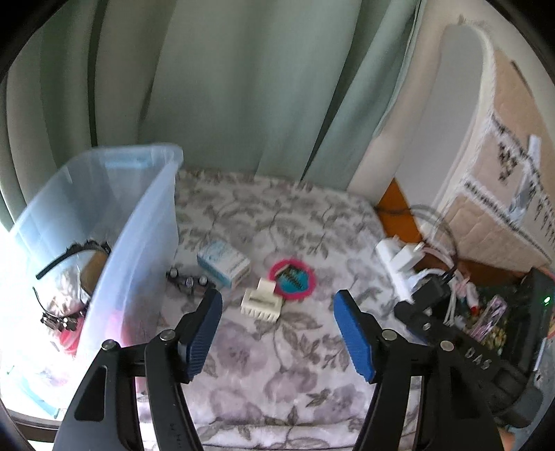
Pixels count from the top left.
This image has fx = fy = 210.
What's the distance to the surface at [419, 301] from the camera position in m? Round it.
0.29
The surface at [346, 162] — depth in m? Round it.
0.47
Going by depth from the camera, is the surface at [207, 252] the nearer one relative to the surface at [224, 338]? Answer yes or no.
No.
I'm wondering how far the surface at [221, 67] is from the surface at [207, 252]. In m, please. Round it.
0.33
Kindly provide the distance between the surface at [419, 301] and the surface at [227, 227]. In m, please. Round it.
0.37
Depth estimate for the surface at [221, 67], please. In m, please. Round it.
0.28
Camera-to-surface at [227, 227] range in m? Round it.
0.38
